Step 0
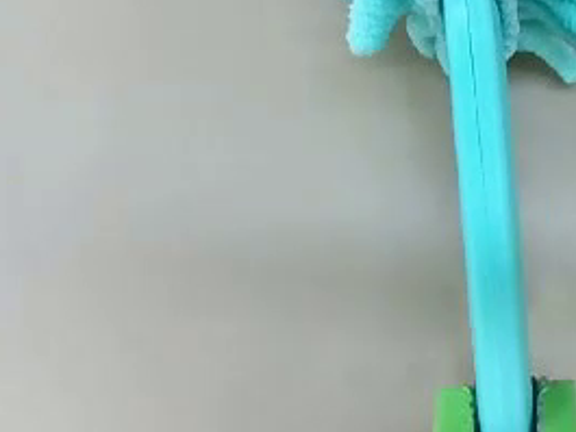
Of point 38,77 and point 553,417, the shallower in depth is point 553,417.
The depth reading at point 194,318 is 22.2 centimeters.
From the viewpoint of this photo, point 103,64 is 23.8 centimeters away.
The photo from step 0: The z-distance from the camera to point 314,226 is 21.5 centimeters.
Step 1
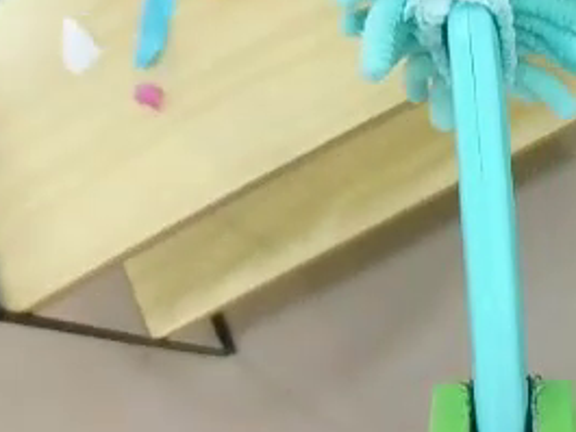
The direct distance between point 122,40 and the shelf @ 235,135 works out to 9.8 centimeters.
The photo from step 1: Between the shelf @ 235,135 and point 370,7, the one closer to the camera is point 370,7.
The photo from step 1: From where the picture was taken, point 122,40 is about 44.1 centimeters away.
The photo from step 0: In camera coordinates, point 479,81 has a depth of 13.8 centimeters.
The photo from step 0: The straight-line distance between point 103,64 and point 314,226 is 8.5 centimeters.
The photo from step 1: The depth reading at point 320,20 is 40.5 centimeters.
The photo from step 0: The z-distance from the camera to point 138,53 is 23.6 centimeters.
